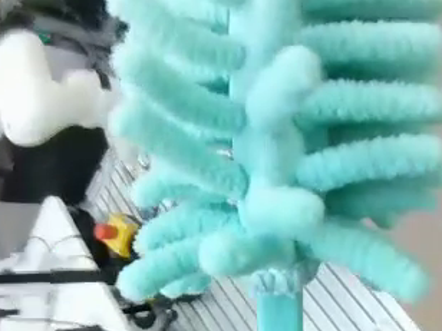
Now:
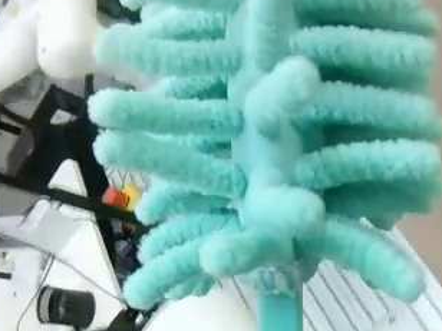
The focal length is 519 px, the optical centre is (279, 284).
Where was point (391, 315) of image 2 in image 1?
[376, 328]
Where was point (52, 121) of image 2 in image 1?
hidden
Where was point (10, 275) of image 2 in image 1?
[18, 312]
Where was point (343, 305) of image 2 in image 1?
[333, 321]
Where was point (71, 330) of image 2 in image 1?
out of view
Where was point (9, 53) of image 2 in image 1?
out of view
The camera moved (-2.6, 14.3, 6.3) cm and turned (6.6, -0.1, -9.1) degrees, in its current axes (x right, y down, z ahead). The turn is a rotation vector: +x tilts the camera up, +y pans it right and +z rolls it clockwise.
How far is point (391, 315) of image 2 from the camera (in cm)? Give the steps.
Match in image 1: (376, 328)
Lens distortion: small
Corrected for the turn = (376, 328) rotated by (-6.6, 0.1, 9.1) degrees = (366, 404)
Shift in y = 404 - 315 = 89 px
Pixels from centre = 404 - 284 = 120 px
Depth = (focal length * move down - pixels from centre * move ahead) / shift = (519 * 14.3 - 120 * 6.3) / 89 = (7421.7 - 756) / 89 = 6665.7 / 89 = 74.9 cm
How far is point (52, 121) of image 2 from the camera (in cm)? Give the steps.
Match in image 1: hidden, so can't triangulate
Depth ~ 217.9 cm
